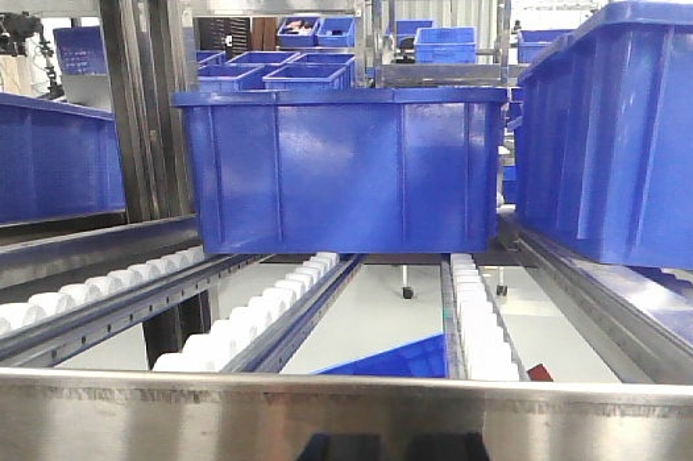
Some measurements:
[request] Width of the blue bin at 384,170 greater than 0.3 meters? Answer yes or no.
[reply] No.
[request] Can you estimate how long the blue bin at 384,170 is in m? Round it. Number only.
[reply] 0.32
